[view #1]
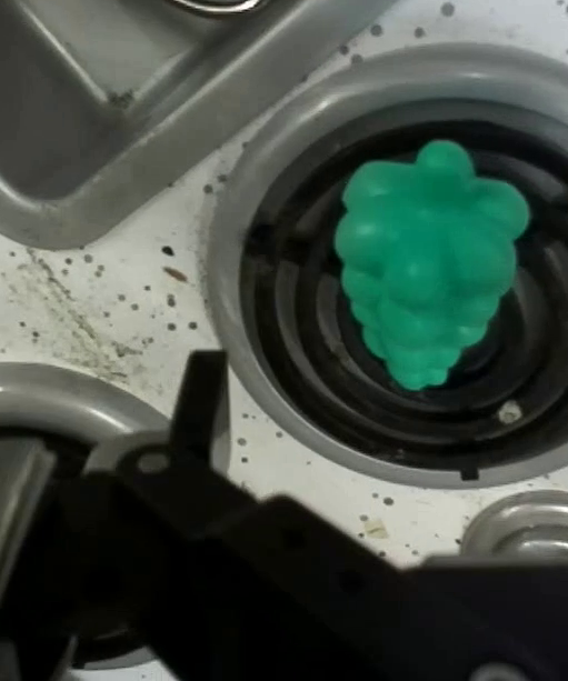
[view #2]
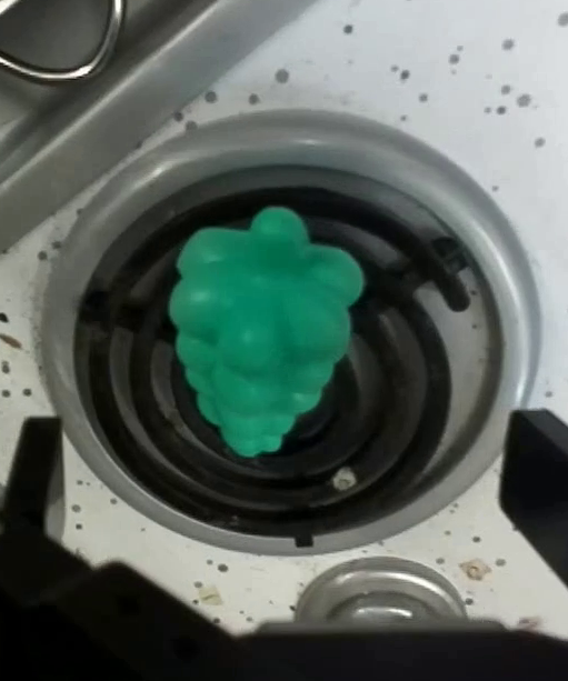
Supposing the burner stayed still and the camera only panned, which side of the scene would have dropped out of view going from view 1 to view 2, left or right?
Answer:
left
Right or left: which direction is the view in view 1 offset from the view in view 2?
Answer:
left
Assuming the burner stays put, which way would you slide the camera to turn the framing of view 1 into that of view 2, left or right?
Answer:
right
